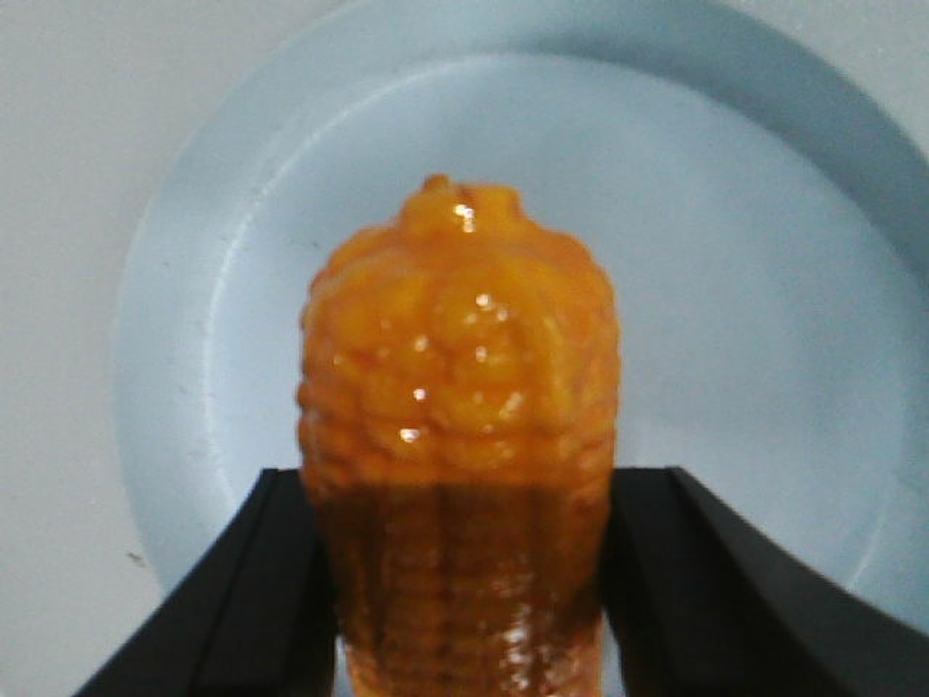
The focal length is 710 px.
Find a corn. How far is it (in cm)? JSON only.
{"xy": [459, 388], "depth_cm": 8.4}
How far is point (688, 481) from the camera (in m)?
0.104
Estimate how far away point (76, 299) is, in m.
0.188
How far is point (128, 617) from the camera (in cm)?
20.0
